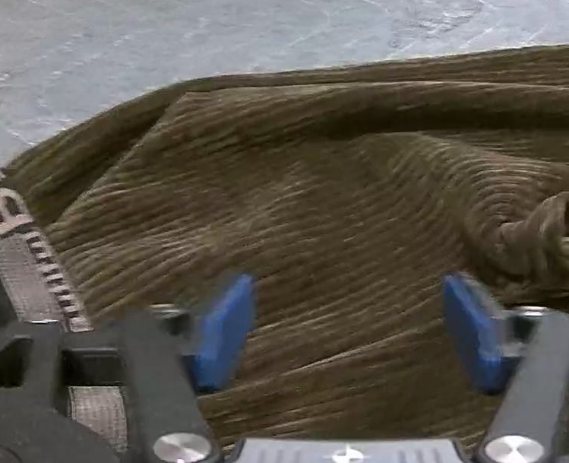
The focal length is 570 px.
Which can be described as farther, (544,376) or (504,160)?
(504,160)

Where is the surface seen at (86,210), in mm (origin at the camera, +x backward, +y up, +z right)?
(-299, 9, -109)

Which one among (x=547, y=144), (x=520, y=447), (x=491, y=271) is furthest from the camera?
(x=547, y=144)

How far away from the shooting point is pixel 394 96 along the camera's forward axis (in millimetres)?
348

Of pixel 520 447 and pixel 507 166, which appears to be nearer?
pixel 520 447

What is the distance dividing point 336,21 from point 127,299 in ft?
0.913

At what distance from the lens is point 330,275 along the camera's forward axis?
11.16 inches

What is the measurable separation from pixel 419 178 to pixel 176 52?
0.693 feet

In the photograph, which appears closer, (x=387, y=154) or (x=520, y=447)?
(x=520, y=447)

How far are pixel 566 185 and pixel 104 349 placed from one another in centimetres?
28.8

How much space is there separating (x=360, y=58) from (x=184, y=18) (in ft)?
0.483

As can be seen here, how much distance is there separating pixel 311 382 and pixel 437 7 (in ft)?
1.124

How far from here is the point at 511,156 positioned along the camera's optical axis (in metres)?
0.310

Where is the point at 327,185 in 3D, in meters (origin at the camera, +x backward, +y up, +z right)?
(-0.319, 0.026, 0.024)

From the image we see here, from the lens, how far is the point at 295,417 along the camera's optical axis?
9.48 inches

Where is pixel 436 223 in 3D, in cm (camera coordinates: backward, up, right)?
(-29.9, 0.4, 8.1)

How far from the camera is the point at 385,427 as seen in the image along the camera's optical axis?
23.8 cm

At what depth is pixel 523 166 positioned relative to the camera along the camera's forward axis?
0.301 metres

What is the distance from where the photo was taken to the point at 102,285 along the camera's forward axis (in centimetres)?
27.9

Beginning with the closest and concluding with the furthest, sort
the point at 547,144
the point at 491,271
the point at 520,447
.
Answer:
the point at 520,447, the point at 491,271, the point at 547,144

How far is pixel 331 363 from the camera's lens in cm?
25.2

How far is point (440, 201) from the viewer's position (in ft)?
0.993

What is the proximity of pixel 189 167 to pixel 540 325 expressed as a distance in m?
0.257
